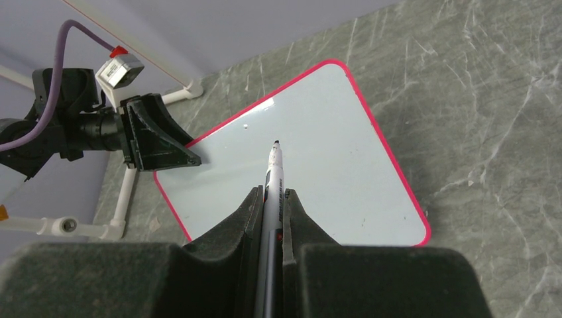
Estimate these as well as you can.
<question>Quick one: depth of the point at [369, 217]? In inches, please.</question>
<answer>Looks like 15.7 inches.</answer>
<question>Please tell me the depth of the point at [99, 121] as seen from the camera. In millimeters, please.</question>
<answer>Maybe 407 millimeters.</answer>
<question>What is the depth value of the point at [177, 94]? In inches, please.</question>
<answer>The depth is 30.3 inches.</answer>
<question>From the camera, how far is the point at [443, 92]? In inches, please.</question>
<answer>Close to 18.6 inches.</answer>
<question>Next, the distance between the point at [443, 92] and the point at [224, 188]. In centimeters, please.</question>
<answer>The distance is about 38.7 centimeters.</answer>
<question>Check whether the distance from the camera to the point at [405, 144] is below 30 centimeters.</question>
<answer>No</answer>
